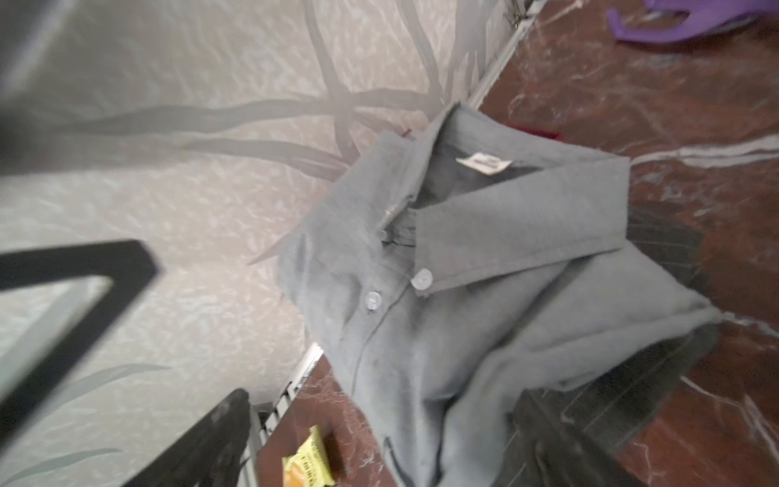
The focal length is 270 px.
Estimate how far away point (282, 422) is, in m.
0.37
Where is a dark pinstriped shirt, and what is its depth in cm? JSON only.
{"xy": [653, 380], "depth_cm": 12.7}
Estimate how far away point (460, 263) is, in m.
0.14
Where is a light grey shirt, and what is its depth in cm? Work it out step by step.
Pixel: (442, 295)
Opposite edges: (333, 372), (627, 195)
Span in pixels = sqrt((627 - 333)^2 + (372 - 195)^2) = 343 px
Physical span ≈ 19.9 cm
Distance from the camera = focal length * physical span / span in pixels = 270 * 19.9 / 343 = 15.7 cm
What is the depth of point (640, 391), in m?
0.13
